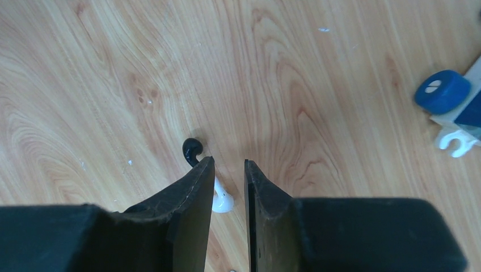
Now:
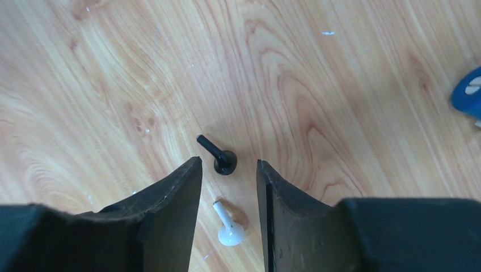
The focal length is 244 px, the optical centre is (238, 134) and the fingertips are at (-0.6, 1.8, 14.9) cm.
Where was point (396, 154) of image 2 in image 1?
[368, 139]
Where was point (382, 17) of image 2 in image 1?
[369, 21]
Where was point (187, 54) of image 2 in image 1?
[196, 33]
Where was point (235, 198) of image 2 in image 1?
[227, 171]
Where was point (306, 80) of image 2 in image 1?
[301, 69]
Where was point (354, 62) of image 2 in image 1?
[342, 58]
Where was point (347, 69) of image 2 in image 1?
[336, 63]
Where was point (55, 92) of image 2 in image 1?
[55, 55]
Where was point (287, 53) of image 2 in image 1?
[287, 43]
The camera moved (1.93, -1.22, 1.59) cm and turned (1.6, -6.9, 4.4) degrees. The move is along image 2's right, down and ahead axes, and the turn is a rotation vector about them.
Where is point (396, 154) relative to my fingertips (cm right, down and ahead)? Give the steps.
Match in image 1: (368, 139)
Lens distortion: small
Without the rotation = (368, 139) rotated by (-1.6, 6.9, -4.4) degrees = (409, 135)
Disparity in y = 135 - 154 = -19 px
Pixels from centre = 135 - 134 = 1 px
Depth = (focal length × move down - pixels from centre × move ahead) / disparity = (244 × (-1.22) - 1 × 1.59) / (-19) = (-297.68 - 1.59) / (-19) = -299.27 / (-19) = 15.8 cm
Right of the camera ≈ 10.4 cm
Down from the camera ≈ 1.3 cm
From the fingertips = (right, down, depth) - fingertips = (10.4, 1.3, 15.8) - (-0.6, 1.8, 14.9) = (11.0, -0.5, 0.9) cm
Between the fingers? no
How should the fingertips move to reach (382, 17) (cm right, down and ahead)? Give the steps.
Match in image 1: (369, 21)
Lens distortion: small
Without the rotation = (369, 21) rotated by (-1.6, 6.9, -4.4) degrees = (398, 10)
Disparity in x = 398 - 382 = 16 px
Pixels from centre = 398 - 238 = 160 px
Depth = (focal length × move right - pixels from centre × move ahead) / disparity = (244 × 1.93 - 160 × 1.59) / 16 = (470.92 - 254.4) / 16 = 216.52 / 16 = 13.5 cm
Right of the camera ≈ 8.1 cm
Down from the camera ≈ -6.6 cm
From the fingertips = (right, down, depth) - fingertips = (8.1, -6.6, 13.5) - (-0.6, 1.8, 14.9) = (8.7, -8.4, -1.4) cm
Between the fingers? no
